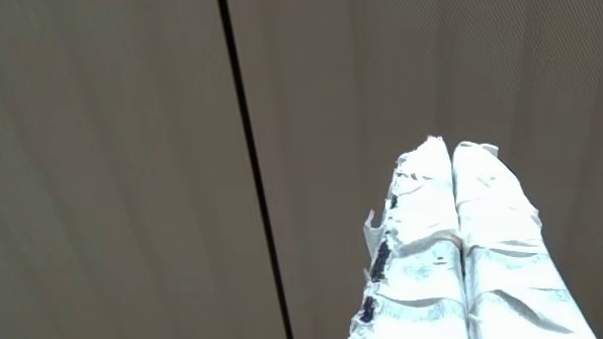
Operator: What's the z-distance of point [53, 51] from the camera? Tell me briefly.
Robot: From where the picture was taken, point [53, 51] is about 35.6 cm away.
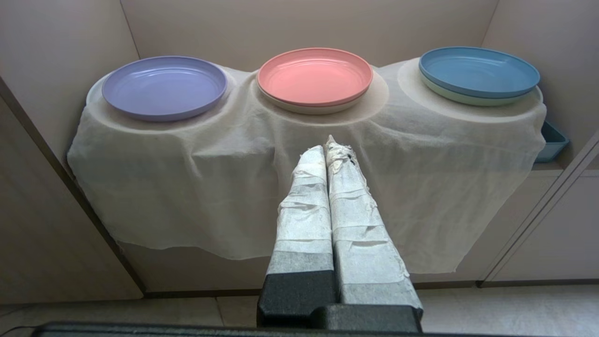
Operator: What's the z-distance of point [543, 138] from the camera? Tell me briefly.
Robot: From where the picture was taken, point [543, 138] is about 48.9 cm away.
